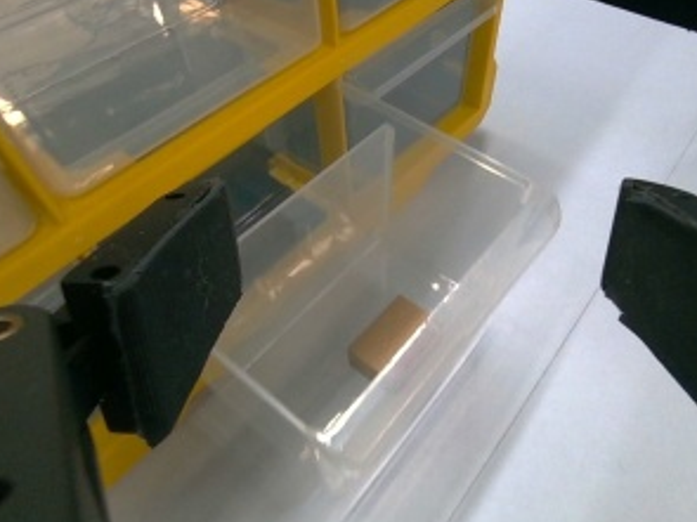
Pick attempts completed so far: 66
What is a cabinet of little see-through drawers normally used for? Storing and sorting small items
Measure the straight-line distance from the small tan block at pixel (391, 336) to the spot at pixel (502, 315). Answer in metres. Reply in plain English. The segment joining the small tan block at pixel (391, 336) and the spot at pixel (502, 315) has a length of 0.06 m.
Tell me how far into the scene the small tan block at pixel (391, 336) sits, measured from the camera. Answer in metres. Reply in plain English. In this image, the depth of the small tan block at pixel (391, 336) is roughly 0.25 m.
What's the depth of the spot at pixel (502, 216) in this frame in metres? Reply in plain English. In this image, the depth of the spot at pixel (502, 216) is roughly 0.21 m.
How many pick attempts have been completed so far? 66 attempts
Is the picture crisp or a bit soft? A bit soft
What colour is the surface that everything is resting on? White or pale grey
